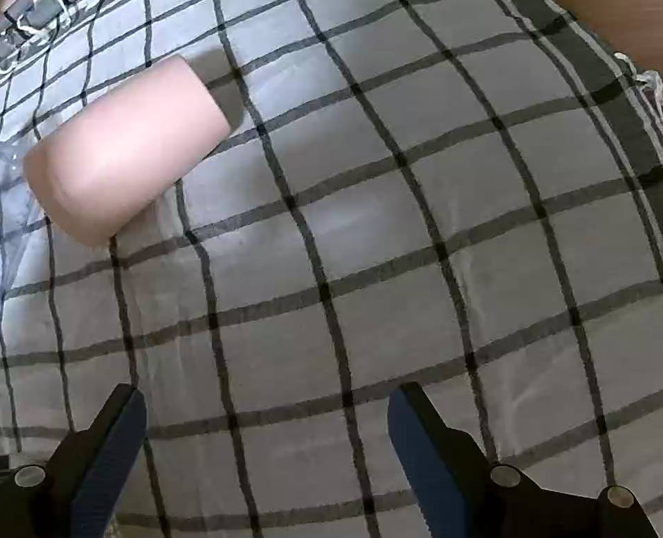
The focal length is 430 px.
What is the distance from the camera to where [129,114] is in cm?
19.5

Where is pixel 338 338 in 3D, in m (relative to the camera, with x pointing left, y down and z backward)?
(-0.004, 0.033, -0.206)

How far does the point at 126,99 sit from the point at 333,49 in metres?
0.132

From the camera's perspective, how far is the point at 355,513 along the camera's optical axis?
0.597ft

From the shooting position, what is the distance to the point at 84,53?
0.312 meters

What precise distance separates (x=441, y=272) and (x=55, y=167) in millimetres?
204

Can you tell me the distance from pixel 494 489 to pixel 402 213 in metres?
0.159

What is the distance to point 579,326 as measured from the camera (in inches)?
7.21

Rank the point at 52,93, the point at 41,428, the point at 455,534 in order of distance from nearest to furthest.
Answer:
the point at 455,534
the point at 41,428
the point at 52,93

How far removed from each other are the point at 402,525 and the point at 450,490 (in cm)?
12.9

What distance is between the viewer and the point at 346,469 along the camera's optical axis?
18.9 centimetres

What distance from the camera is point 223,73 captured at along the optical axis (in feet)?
0.865

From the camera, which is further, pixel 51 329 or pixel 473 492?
pixel 51 329

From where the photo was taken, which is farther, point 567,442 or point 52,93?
point 52,93

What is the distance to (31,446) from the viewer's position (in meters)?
0.225

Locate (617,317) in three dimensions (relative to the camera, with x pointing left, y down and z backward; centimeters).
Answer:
(-14.4, 2.3, -17.9)

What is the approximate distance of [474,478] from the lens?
7.4 centimetres

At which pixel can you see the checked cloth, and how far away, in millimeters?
(400, 254), 210 millimeters
